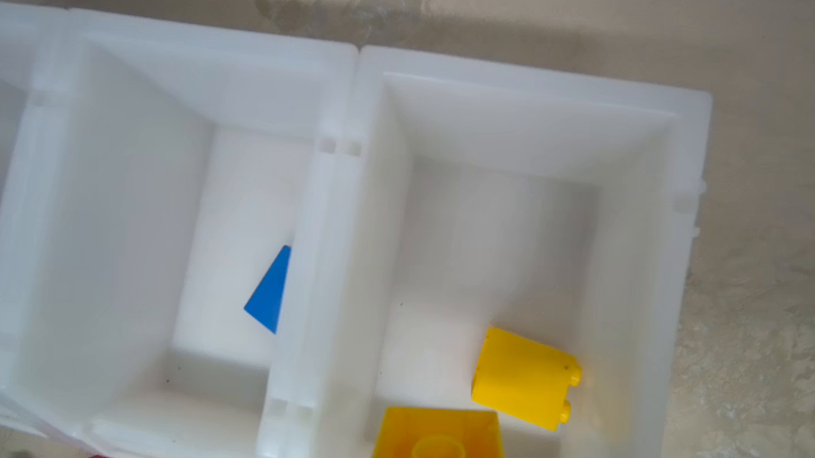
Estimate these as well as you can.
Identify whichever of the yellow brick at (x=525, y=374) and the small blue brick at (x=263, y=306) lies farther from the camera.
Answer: the small blue brick
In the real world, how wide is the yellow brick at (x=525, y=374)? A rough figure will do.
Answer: approx. 40 millimetres
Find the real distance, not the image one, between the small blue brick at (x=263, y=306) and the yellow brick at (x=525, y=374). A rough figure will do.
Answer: approx. 135 millimetres
